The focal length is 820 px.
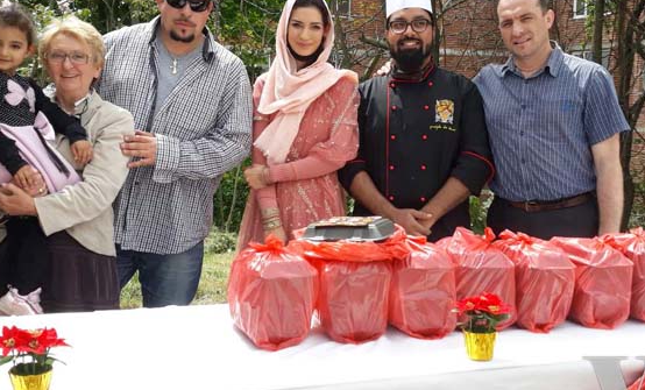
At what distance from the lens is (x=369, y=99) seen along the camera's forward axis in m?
2.99

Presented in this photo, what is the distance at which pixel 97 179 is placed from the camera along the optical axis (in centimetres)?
235

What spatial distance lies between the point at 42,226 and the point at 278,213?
2.70 ft

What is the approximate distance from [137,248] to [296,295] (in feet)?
3.92

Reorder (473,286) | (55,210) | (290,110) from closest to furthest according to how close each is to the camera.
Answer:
(473,286) < (55,210) < (290,110)

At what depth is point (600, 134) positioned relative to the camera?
9.12 feet

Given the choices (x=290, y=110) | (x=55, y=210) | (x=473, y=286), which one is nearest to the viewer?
(x=473, y=286)

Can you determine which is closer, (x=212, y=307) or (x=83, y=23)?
(x=212, y=307)

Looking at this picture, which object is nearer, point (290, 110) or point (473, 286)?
point (473, 286)

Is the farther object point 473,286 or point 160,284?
point 160,284

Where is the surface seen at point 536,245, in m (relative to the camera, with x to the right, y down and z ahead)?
(0.52, 0.12, 1.98)

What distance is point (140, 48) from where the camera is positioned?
2.80 m

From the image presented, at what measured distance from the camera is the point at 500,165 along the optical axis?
289cm

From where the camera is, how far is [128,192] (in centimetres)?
279

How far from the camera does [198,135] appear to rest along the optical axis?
9.15 ft

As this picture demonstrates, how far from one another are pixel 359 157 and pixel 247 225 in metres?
0.47

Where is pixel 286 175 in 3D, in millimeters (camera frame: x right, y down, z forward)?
(-119, -67, 2737)

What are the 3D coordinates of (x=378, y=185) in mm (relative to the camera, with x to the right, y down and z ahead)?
(202, -34, 2924)

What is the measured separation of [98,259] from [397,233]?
1011 millimetres

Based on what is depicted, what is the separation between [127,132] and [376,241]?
3.30 feet

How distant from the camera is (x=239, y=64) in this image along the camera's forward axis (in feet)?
9.38

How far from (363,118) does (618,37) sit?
8034mm

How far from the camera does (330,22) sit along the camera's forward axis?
2.78m
